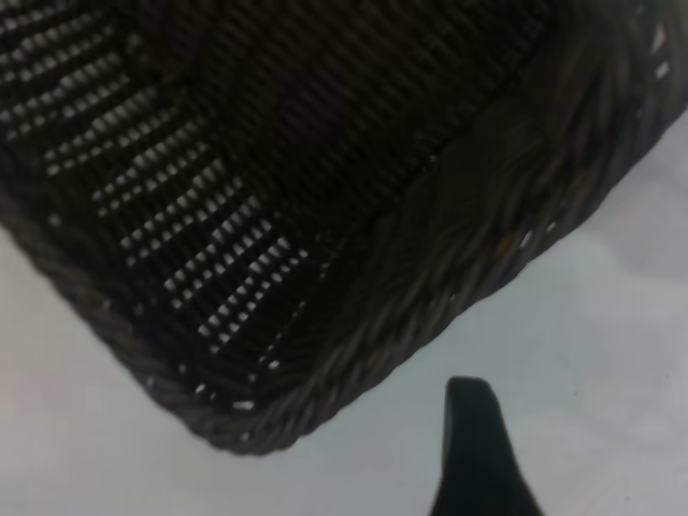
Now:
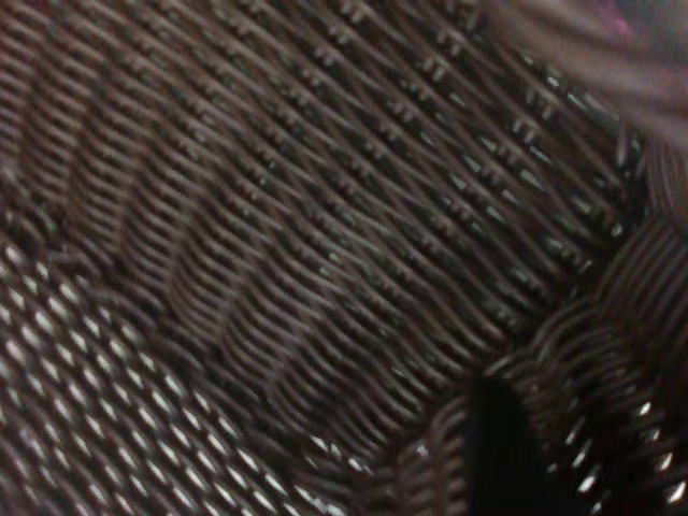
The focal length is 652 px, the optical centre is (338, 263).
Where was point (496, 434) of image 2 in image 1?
on the gripper
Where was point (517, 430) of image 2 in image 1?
on the gripper
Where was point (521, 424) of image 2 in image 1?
on the gripper
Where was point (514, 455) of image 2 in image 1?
on the gripper
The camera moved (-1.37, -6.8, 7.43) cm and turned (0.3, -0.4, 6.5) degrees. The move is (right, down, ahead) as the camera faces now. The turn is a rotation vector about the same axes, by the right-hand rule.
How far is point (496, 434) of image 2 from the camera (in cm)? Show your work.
Same point in image 1: it moves with the camera, so can't triangulate
Depth by eye ≈ 10.3 cm
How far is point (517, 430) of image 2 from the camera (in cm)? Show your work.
Same point in image 1: it moves with the camera, so can't triangulate
Depth by eye ≈ 10.4 cm
